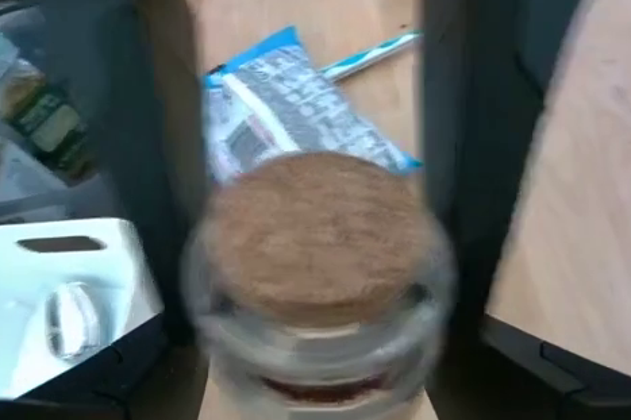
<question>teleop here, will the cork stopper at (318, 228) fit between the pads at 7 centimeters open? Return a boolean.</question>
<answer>true</answer>
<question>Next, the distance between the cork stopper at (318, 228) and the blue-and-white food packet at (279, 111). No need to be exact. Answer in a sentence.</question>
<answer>My estimate is 22 centimeters.</answer>
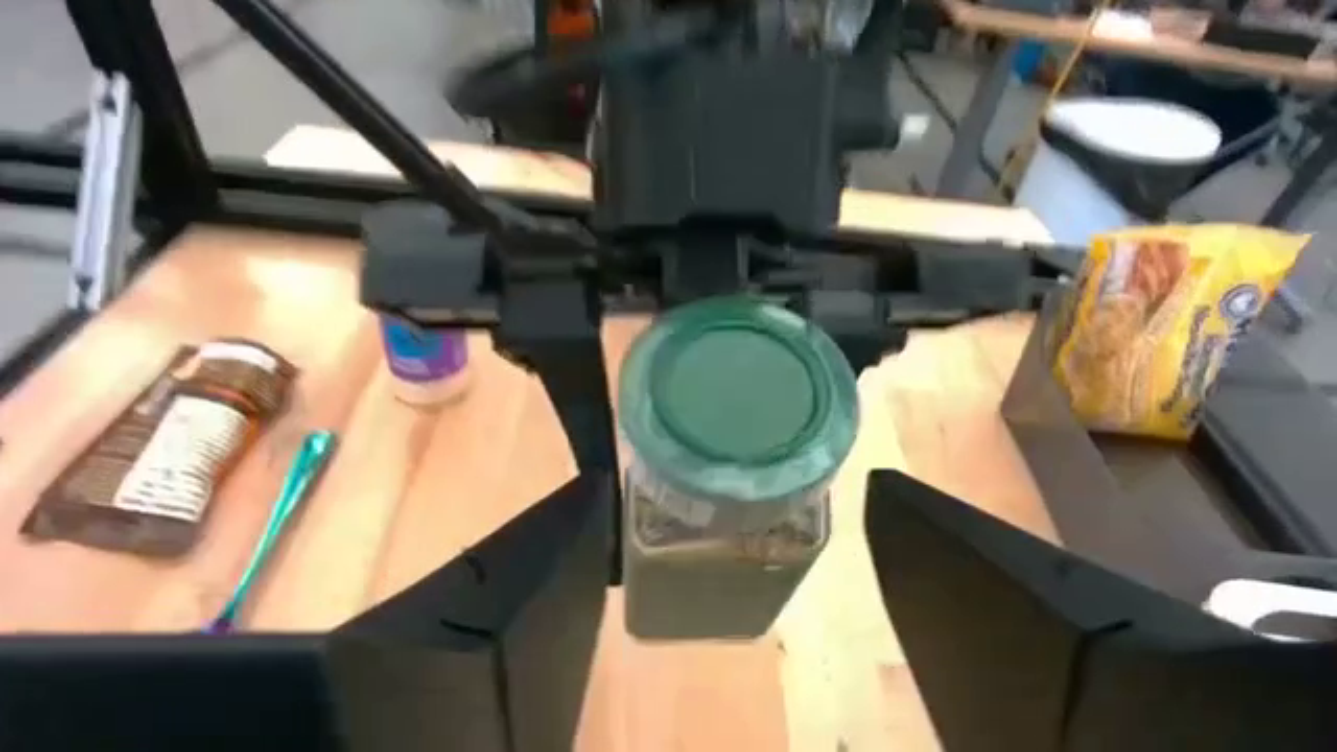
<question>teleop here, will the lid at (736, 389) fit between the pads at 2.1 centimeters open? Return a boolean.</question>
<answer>false</answer>
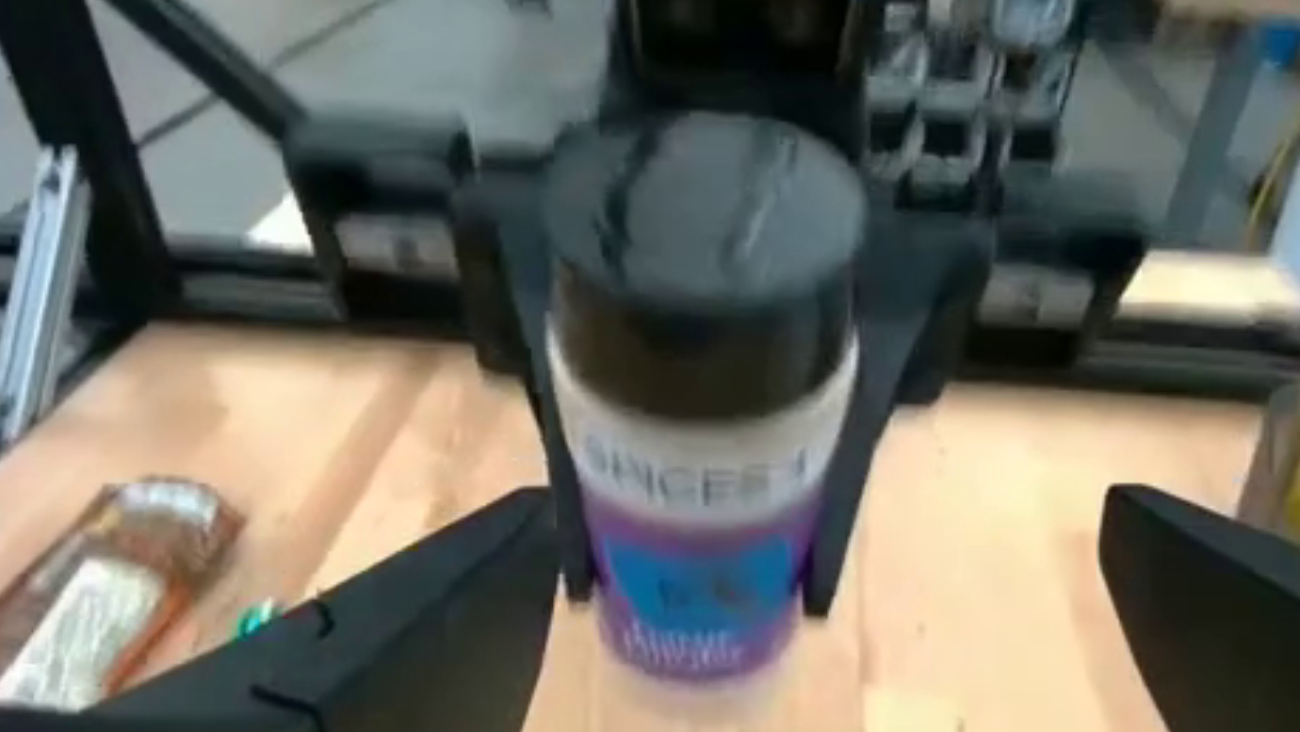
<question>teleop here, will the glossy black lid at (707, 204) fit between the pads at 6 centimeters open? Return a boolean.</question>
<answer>true</answer>
